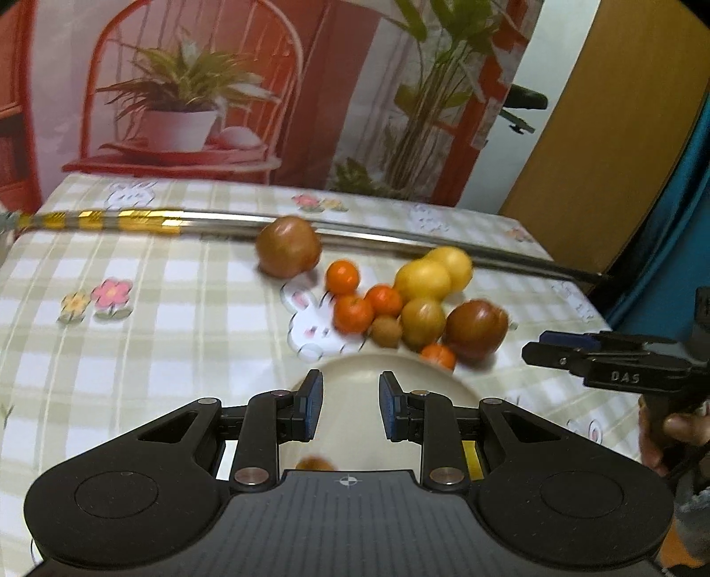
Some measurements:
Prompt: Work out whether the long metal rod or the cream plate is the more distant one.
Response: Farther: the long metal rod

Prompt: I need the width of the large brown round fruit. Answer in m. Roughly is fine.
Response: It measures about 0.06 m.

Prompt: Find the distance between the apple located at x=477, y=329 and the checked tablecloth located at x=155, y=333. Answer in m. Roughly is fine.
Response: I'd say 0.29 m.

